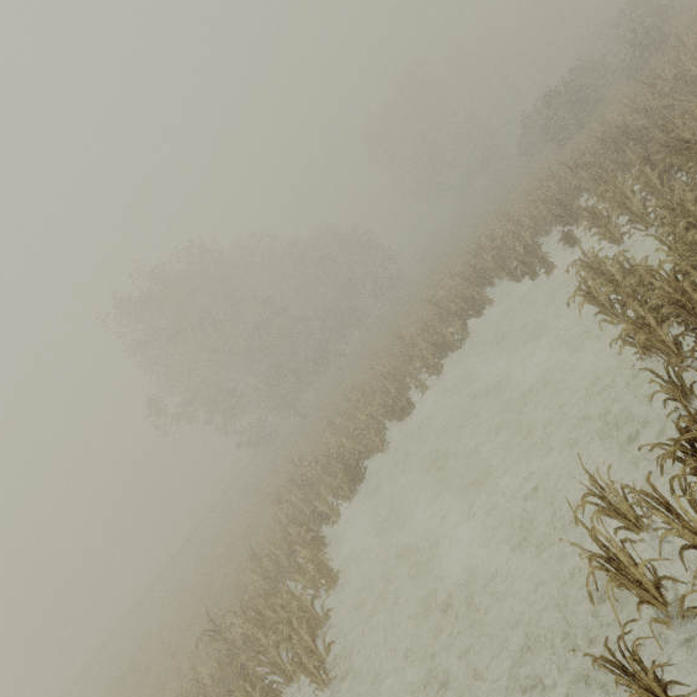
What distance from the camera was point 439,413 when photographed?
14597mm

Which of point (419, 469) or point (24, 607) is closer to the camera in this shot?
point (419, 469)

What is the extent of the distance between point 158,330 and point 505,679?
27565 mm

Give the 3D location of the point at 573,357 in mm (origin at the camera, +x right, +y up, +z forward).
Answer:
(5832, -228, 10233)

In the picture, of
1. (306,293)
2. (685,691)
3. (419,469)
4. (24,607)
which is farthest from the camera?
(24,607)

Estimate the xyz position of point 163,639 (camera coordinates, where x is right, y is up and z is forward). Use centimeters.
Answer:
(-974, -1527, 2101)

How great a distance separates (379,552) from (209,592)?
11742mm

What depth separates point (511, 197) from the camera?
2916 centimetres

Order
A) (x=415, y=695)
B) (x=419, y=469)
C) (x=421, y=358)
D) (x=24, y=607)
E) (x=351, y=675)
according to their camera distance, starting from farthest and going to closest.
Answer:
(x=24, y=607), (x=421, y=358), (x=419, y=469), (x=351, y=675), (x=415, y=695)

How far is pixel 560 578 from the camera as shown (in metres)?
6.30

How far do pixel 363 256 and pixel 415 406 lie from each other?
29.2 meters

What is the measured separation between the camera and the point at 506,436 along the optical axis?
33.4 feet

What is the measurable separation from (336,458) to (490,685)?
32.3 feet

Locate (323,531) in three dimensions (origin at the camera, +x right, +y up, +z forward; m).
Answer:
(-0.93, -6.73, 14.68)

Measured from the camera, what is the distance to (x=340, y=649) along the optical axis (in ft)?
30.8

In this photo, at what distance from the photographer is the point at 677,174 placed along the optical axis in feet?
37.4

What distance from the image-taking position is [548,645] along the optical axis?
574cm

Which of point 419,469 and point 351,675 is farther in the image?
point 419,469

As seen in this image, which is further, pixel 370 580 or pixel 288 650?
pixel 370 580

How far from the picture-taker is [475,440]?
11.3 metres

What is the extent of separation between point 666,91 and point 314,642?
65.4ft
